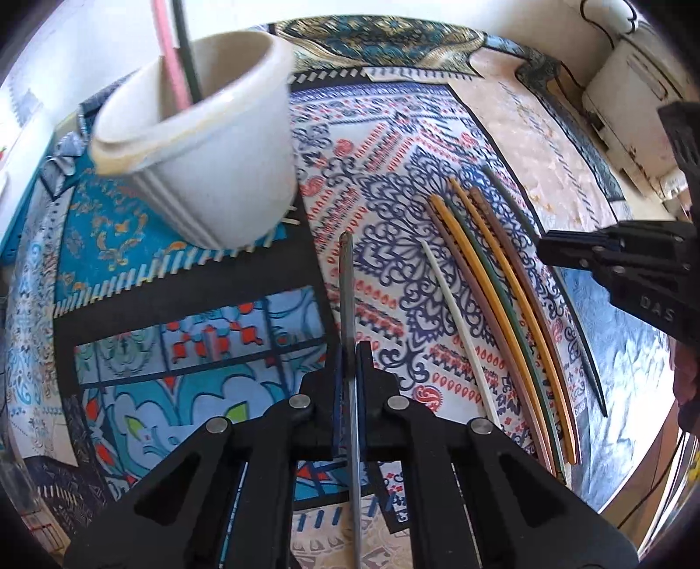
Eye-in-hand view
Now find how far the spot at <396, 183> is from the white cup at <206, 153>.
~123 millimeters.

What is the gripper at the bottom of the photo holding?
It is holding a thin grey stick upright between its jaws.

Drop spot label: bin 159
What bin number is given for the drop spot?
The drop spot is bin 159.

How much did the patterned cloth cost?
The photo can't show that.

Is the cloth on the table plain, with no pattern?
No, it is covered in colourful patterns.

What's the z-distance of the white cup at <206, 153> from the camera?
~72 millimeters.

